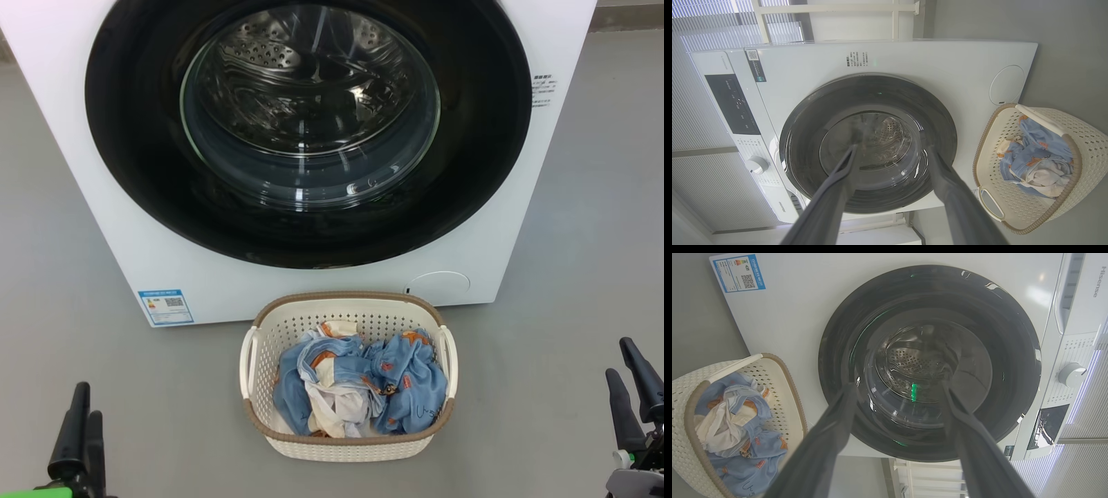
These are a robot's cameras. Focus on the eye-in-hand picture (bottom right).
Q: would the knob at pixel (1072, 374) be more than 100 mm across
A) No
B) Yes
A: A) No
